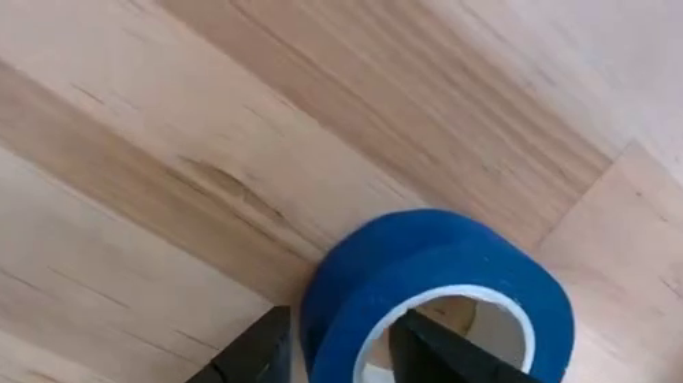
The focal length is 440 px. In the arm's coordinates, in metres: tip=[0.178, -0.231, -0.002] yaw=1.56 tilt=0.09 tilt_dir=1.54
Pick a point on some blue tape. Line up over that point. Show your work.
Blue tape: at (407, 260)
Where the gripper would land: (345, 322)
Gap right in the picture ≈ 0.010 m
Gap up in the picture ≈ 0.022 m
Picture right, in the arm's axes = (cos(yaw), sin(yaw)) = (cos(1.56), sin(1.56)) = (0.011, 1.000)
Picture up, in the arm's axes = (-sin(yaw), cos(yaw)) = (-1.000, 0.011)
Move = gap right × picture right + gap up × picture up = 0.010 × (0.011, 1.000) + 0.022 × (-1.000, 0.011) = (-0.022, 0.010) m
Target = tip + move = (0.178, -0.231) + (-0.022, 0.010) = (0.156, -0.221) m
Distance to move = √((-0.022)² + 0.010²) = 0.024 m
Lined up already (within 0.02 m)? 0.024 ≥ 0.02, so no
